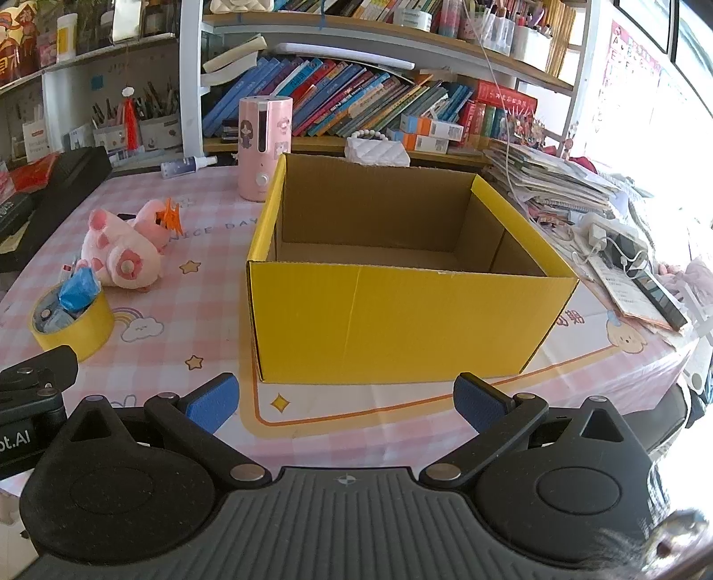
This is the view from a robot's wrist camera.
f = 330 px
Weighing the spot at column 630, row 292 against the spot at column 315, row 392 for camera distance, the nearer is the spot at column 315, row 392.
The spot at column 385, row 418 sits 24cm from the camera.
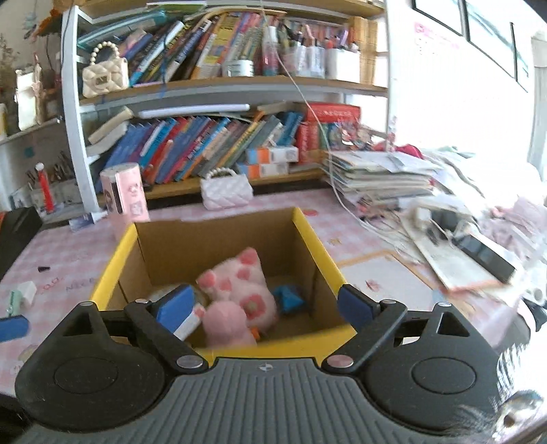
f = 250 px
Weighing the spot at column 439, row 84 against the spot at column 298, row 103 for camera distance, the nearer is the spot at column 298, row 103.
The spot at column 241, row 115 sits 70cm from the camera.
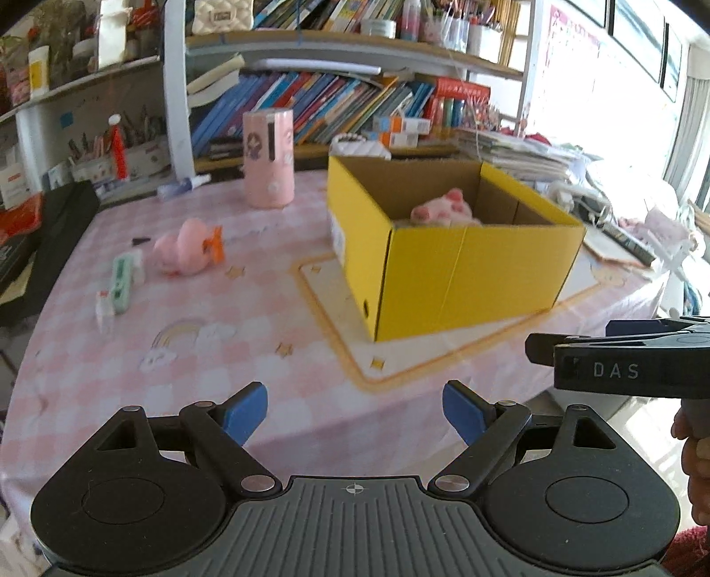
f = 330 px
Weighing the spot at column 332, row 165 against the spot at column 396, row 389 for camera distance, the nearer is the spot at column 396, row 389.
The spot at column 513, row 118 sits 84cm from the camera.
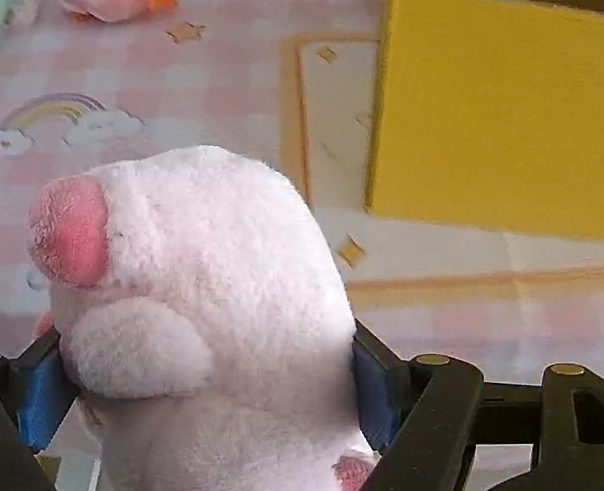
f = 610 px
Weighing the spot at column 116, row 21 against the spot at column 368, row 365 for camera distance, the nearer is the spot at column 368, row 365.
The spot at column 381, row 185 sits 27cm from the camera.
